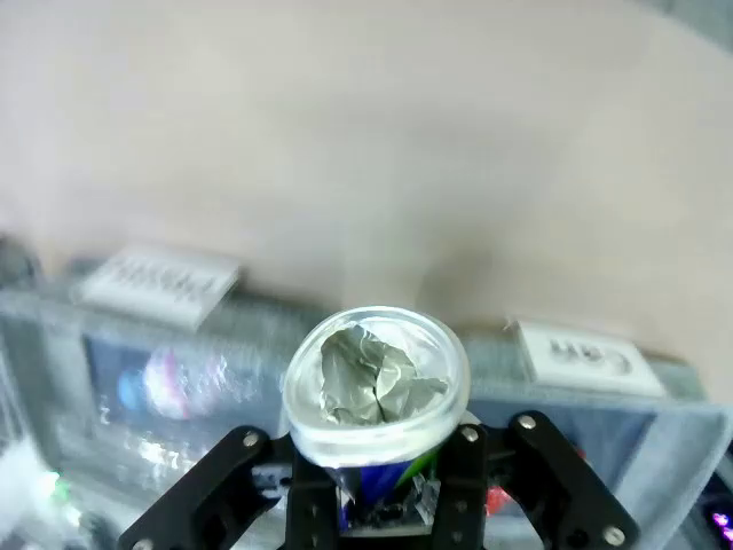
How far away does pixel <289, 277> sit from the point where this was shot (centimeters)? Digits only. 32.3
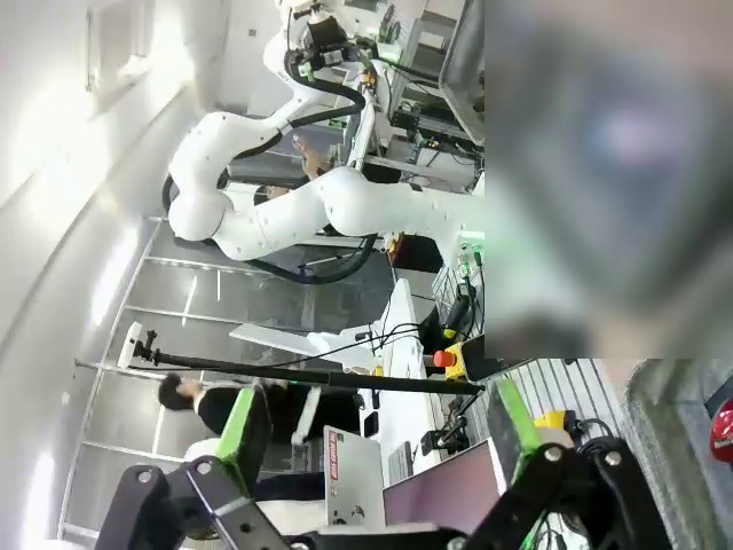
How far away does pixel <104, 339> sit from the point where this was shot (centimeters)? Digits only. 265.1
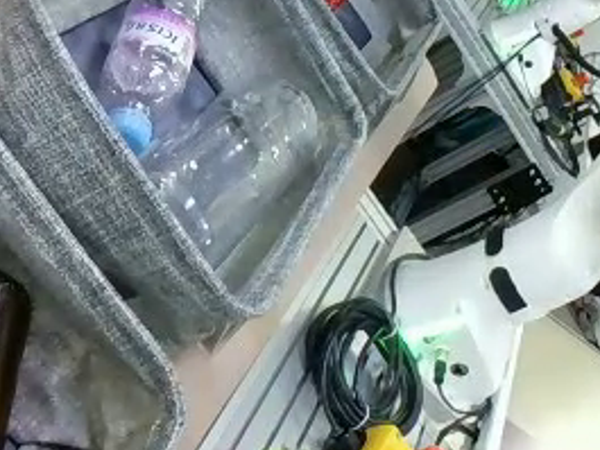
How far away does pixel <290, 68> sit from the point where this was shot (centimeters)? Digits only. 64.2
